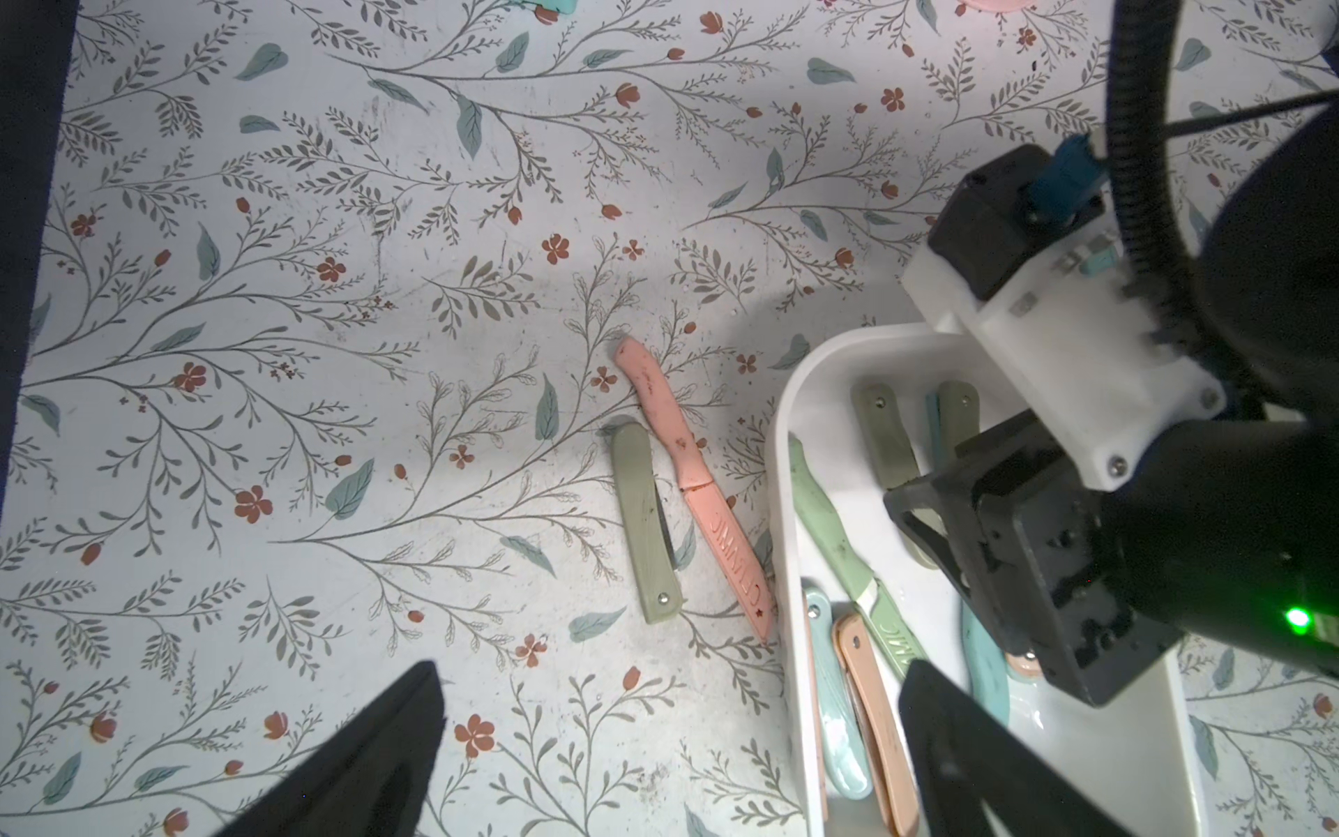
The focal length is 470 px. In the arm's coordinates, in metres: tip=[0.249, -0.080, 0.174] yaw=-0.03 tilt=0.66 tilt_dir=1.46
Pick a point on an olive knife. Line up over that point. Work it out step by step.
Olive knife: at (642, 522)
Going straight down, the gripper lands at: (649, 578)
Gap right in the image ≈ -0.004 m
Gap up in the image ≈ 0.027 m
Image right, in the arm's axes = (cos(yaw), sin(yaw)) = (cos(-0.03), sin(-0.03)) = (1.000, -0.030)
Image up, in the arm's axes = (-sin(yaw), cos(yaw)) = (0.030, 1.000)
Move = gap right × image right + gap up × image up = -0.004 × (1.000, -0.030) + 0.027 × (0.030, 1.000) = (-0.003, 0.027) m
Target = tip + move = (0.249, -0.080) + (-0.003, 0.027) = (0.246, -0.053) m
Length of the move = √((-0.003)² + 0.027²) = 0.027 m
Already lined up (within 0.02 m)? 0.027 ≥ 0.02, so no
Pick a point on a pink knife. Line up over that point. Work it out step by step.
Pink knife: at (681, 464)
Going straight down, the gripper lands at: (649, 578)
Gap right in the image ≈ 0.017 m
Gap up in the image ≈ 0.056 m
Image right, in the arm's axes = (cos(yaw), sin(yaw)) = (cos(-0.03), sin(-0.03)) = (1.000, -0.030)
Image up, in the arm's axes = (-sin(yaw), cos(yaw)) = (0.030, 1.000)
Move = gap right × image right + gap up × image up = 0.017 × (1.000, -0.030) + 0.056 × (0.030, 1.000) = (0.019, 0.055) m
Target = tip + move = (0.249, -0.080) + (0.019, 0.055) = (0.268, -0.025) m
Length of the move = √(0.019² + 0.055²) = 0.058 m
Already lined up (within 0.02 m)? 0.058 ≥ 0.02, so no
